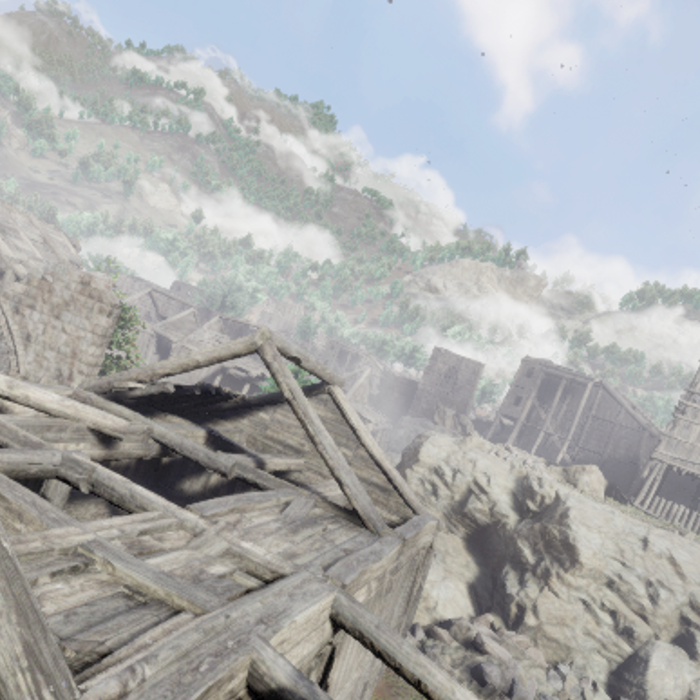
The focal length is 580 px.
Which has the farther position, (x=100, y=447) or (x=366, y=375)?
(x=366, y=375)

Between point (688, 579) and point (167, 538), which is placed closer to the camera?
point (167, 538)

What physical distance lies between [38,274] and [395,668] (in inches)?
587

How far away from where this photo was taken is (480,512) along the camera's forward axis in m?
24.7

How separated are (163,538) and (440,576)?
56.8 ft

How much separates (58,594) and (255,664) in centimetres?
205

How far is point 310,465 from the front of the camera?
17513 millimetres

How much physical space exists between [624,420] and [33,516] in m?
49.7

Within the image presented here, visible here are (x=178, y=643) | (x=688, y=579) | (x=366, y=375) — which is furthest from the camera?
(x=366, y=375)

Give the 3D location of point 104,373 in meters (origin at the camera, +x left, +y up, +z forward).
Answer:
(11.08, -1.24, 26.09)

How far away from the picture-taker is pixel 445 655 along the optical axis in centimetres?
1761

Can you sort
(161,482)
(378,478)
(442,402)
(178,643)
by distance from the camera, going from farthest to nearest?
(442,402)
(161,482)
(378,478)
(178,643)

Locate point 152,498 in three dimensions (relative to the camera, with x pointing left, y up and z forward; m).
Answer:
(3.01, -2.31, 8.59)

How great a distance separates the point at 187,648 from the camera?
4.97 m

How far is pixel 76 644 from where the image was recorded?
465 centimetres

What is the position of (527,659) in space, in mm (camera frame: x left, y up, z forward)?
(-5944, -10420, 18162)

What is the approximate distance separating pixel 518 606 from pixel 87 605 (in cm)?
1872

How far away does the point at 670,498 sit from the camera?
36.9 meters

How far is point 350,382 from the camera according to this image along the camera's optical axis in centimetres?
5702

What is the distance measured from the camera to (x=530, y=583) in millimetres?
21021

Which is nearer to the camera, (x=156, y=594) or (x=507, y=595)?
(x=156, y=594)

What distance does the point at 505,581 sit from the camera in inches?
840

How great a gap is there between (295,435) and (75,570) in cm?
1223
